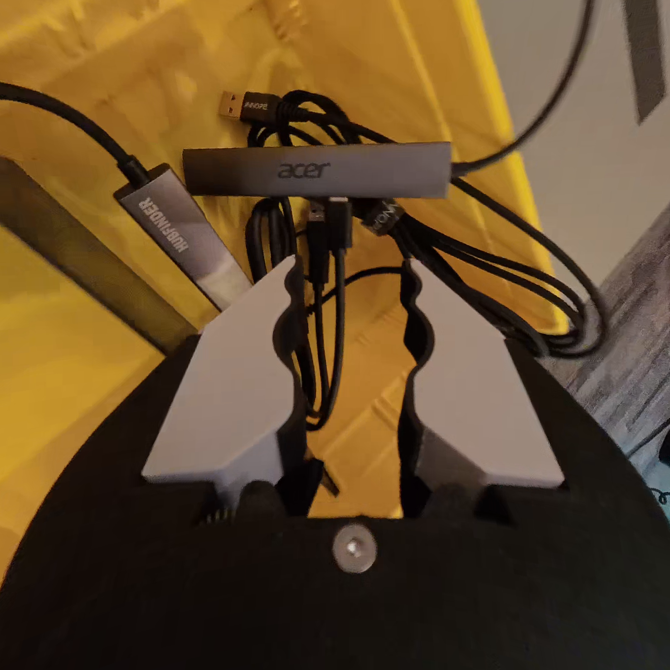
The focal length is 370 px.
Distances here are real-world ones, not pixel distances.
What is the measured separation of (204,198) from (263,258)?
0.044m

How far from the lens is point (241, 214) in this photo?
0.632 ft

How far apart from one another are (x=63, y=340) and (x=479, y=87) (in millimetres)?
208

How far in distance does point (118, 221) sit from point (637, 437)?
3.184 metres

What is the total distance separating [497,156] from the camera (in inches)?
5.03

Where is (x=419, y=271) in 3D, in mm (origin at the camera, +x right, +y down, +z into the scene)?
(28, -22, 117)

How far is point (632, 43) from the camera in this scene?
10.56 inches

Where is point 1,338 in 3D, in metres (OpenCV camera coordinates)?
(-0.146, 0.000, 0.170)

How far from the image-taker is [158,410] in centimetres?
7.7

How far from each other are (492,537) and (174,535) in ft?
0.146

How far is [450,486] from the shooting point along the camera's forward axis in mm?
62

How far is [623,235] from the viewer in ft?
1.175

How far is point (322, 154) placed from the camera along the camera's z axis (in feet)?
0.471

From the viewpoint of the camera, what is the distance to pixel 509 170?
0.436 feet

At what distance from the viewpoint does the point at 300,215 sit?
0.204 m

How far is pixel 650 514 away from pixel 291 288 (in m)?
0.096

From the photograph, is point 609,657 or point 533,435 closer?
point 609,657

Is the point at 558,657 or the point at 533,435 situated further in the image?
the point at 533,435

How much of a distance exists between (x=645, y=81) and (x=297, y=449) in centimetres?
43.7

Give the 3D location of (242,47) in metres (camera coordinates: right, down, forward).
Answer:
(-0.043, -0.137, 0.161)
